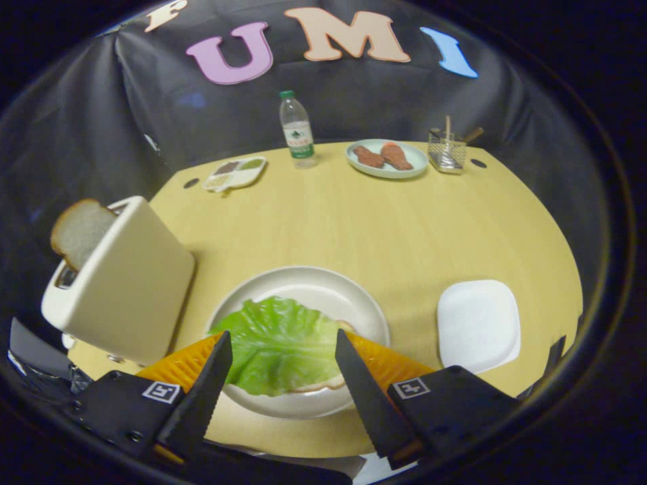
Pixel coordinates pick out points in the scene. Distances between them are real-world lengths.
point-to-point distance the point at (408, 322)–the point at (357, 399)	18.3 cm
farther object (the point at (423, 333) | the point at (167, 117))	the point at (167, 117)
closest to lens, the point at (357, 399) or the point at (261, 192)	the point at (357, 399)
